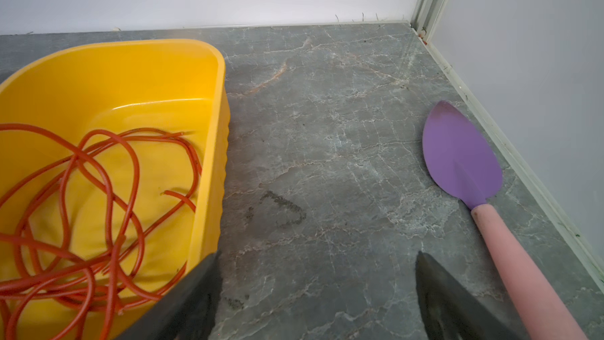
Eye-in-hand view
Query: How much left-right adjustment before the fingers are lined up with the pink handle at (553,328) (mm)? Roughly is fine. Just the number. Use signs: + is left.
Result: -132
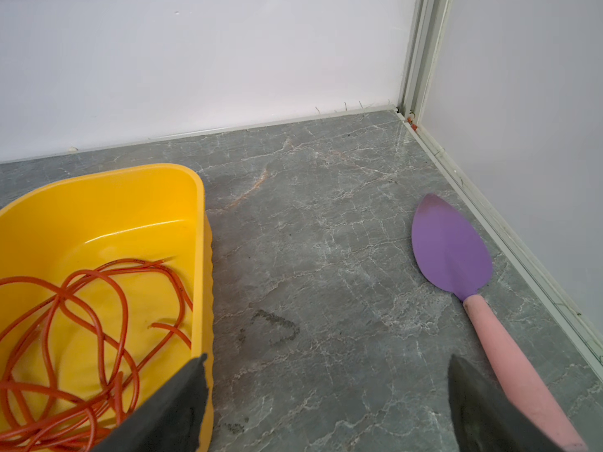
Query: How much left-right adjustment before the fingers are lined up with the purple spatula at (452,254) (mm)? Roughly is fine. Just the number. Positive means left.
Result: -122
